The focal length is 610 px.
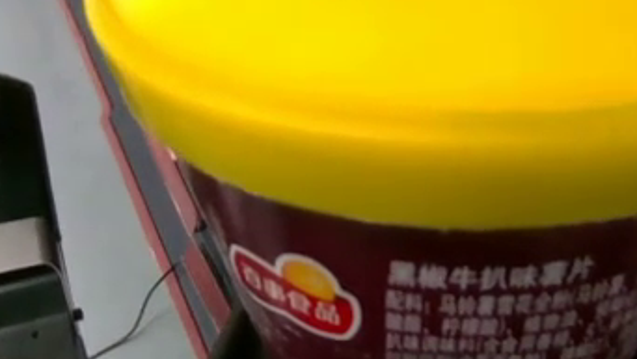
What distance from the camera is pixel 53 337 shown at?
419 mm

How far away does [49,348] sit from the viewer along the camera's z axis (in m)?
0.413

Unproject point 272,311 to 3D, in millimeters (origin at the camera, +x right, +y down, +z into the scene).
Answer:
(-4, 13, 60)

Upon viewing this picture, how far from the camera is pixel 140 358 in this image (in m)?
1.097

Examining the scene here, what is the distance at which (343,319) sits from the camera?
55 mm

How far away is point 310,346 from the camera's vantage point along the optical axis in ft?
0.197

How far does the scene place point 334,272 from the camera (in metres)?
0.051

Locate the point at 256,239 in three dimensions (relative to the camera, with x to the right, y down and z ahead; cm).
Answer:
(-0.5, 0.5, 5.2)

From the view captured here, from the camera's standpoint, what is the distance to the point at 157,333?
1121mm

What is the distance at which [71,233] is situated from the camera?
1.297 meters
